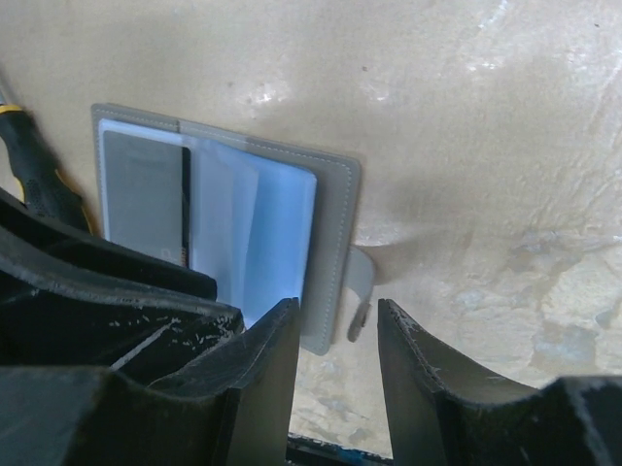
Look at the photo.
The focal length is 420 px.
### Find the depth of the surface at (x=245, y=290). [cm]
Approx. 22.9 cm

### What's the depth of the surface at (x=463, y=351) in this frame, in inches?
Approx. 7.6 in

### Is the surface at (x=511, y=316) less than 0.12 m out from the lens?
No

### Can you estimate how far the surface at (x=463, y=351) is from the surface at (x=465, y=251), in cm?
Approx. 5.0 cm

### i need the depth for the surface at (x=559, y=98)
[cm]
Approx. 14.8 cm

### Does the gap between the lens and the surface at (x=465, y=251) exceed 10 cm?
Yes

